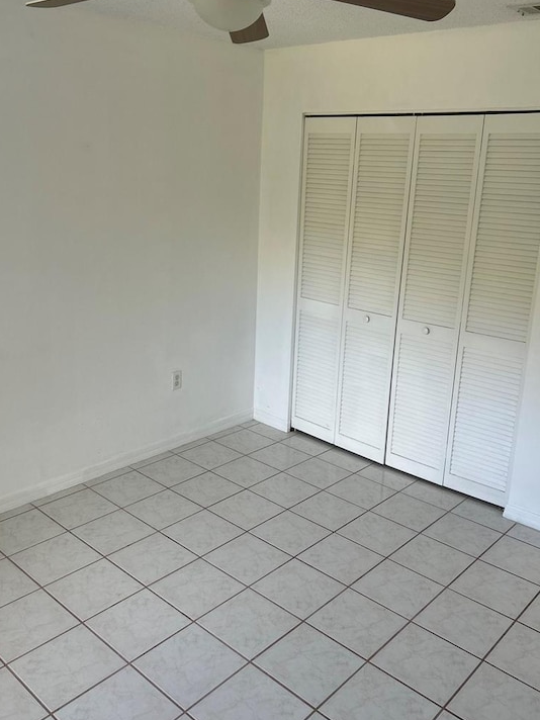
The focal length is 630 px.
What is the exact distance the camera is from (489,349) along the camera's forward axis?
9.80 feet

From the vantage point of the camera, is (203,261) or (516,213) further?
(203,261)

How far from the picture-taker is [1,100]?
8.40 ft

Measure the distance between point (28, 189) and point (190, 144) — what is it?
37.8 inches

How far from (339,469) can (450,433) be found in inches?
26.1

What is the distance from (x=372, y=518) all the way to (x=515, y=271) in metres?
1.34

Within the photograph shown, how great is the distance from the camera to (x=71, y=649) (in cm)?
216

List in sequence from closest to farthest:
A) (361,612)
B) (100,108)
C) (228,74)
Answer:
(361,612)
(100,108)
(228,74)

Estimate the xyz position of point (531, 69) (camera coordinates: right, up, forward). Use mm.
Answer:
(1120, 1245, 2618)

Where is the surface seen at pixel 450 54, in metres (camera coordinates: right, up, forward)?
(0.84, 1.42, 2.84)

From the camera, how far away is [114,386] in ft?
10.8

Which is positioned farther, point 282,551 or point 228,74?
point 228,74

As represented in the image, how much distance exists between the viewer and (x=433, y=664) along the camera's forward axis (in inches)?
84.7

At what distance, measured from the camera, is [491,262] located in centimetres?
291

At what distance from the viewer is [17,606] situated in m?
2.36

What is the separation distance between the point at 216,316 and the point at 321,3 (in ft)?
5.94

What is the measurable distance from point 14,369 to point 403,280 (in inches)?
76.3

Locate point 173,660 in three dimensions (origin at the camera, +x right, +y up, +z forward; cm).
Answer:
(-32, -100, 212)

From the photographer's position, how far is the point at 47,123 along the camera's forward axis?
2.72 m

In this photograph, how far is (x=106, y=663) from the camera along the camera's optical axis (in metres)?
2.10

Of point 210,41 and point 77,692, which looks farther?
point 210,41

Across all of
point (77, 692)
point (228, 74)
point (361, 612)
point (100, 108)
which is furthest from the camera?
point (228, 74)

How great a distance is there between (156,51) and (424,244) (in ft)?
5.36
